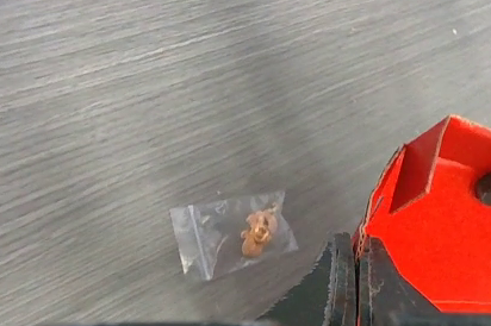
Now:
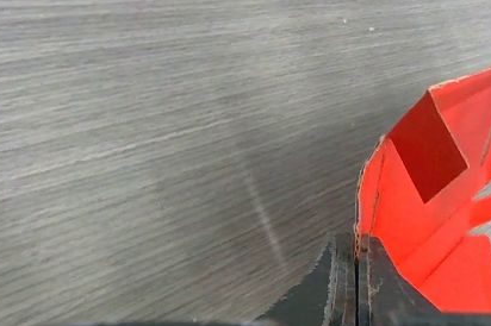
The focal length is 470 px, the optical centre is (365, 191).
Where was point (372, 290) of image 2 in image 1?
on the gripper
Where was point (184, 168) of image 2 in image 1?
[204, 69]
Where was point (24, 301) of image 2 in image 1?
[90, 171]
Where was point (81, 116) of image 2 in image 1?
[118, 25]
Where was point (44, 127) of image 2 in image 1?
[90, 36]
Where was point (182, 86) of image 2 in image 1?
out of view
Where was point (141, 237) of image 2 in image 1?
[173, 125]
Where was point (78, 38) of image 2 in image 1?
out of view
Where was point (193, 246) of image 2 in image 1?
[215, 134]
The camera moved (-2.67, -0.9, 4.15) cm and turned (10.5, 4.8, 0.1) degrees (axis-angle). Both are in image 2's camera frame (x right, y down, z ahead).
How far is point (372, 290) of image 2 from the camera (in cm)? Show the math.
Same point in image 1: it moves with the camera, so can't triangulate
Estimated depth ~ 9.7 cm
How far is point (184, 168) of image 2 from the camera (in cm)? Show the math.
Same point in image 1: (204, 69)
Lens distortion: small
Without the rotation = (204, 69) rotated by (-10.5, -4.8, -0.1) degrees = (164, 156)
Shift in x = 164 - 184 = -20 px
Pixels from centre = 164 - 365 = -201 px
Depth = (focal length * move right - pixels from centre * move ahead) / shift = (470 * (-2.67) - (-201) * 4.15) / (-20) = (-1254.9 - (-834.15)) / (-20) = -420.75 / (-20) = 21.0 cm
